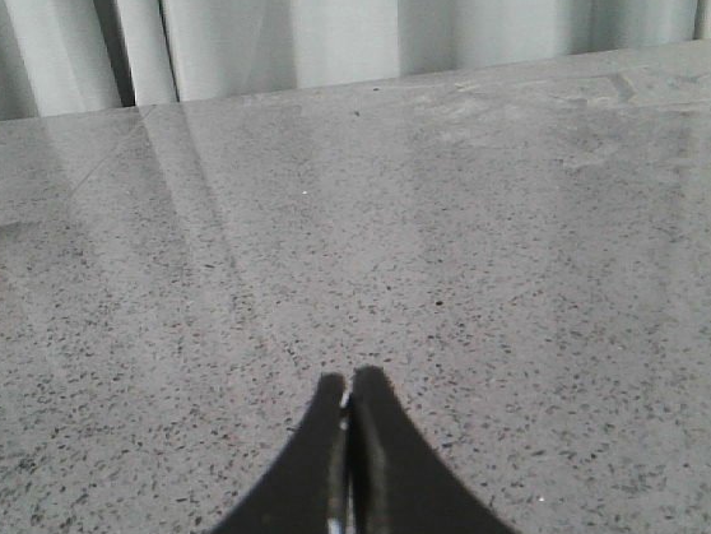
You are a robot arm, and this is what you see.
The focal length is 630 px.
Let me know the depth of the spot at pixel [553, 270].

0.290 meters

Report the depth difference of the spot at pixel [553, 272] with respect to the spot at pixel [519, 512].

0.106 meters

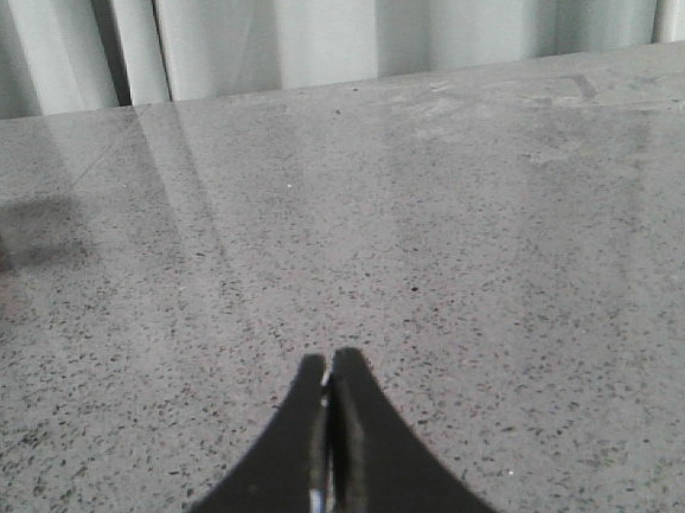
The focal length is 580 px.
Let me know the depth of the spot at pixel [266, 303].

0.277 meters

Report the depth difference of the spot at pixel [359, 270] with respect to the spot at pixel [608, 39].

-0.332 meters

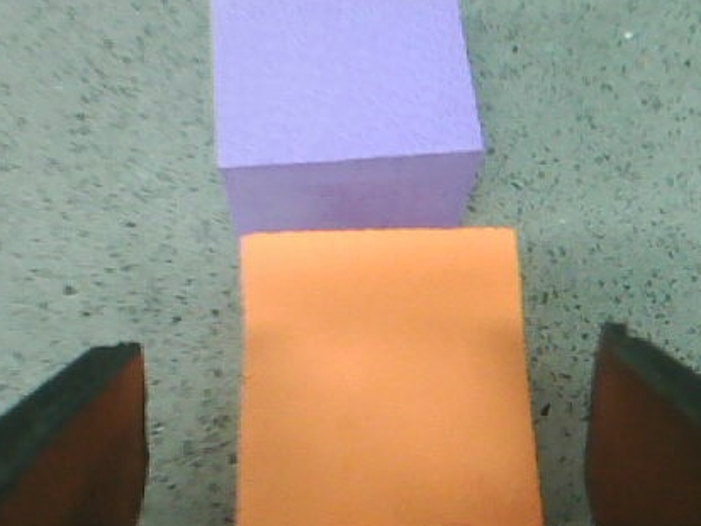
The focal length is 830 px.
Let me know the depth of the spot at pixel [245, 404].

0.169 meters

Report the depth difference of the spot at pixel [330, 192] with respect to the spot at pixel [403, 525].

0.040 meters

